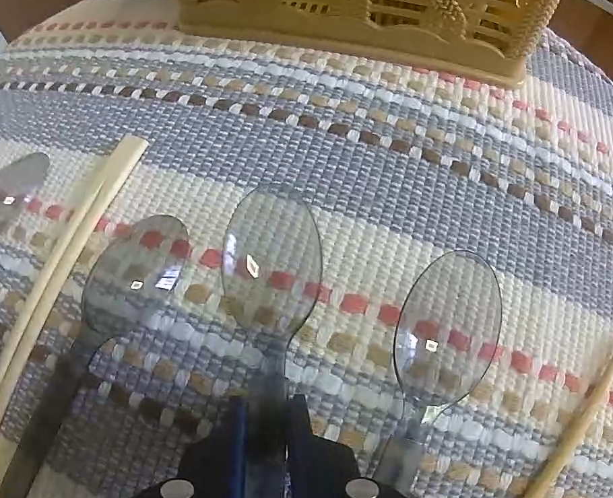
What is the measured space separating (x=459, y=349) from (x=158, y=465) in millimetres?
109

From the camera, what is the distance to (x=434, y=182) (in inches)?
6.22

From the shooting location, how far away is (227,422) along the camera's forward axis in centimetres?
10.1

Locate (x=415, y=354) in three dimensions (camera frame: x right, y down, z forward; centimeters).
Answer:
(3.7, 3.4, 13.2)

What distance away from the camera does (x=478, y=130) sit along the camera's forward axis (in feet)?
0.56

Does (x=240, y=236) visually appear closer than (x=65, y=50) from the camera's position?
Yes

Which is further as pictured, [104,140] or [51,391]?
[104,140]

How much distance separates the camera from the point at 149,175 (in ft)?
0.52

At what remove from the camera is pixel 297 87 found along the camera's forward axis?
0.18 metres

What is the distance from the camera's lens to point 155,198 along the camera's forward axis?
155 mm

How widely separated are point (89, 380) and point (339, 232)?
104mm

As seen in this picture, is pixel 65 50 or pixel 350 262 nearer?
pixel 350 262

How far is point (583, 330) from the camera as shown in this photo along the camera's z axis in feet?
0.45

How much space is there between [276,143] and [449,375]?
109mm

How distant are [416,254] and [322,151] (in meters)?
0.06

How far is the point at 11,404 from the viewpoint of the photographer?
12.0 cm

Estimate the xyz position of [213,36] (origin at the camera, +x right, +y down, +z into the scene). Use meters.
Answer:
(-0.045, -0.114, 0.194)

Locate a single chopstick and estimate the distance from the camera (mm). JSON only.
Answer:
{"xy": [572, 427], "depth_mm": 120}
